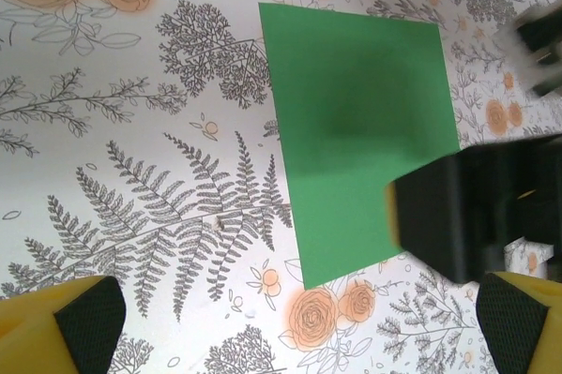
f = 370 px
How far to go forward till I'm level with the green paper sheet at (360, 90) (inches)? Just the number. 8
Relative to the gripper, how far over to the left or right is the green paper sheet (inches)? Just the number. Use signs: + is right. 2
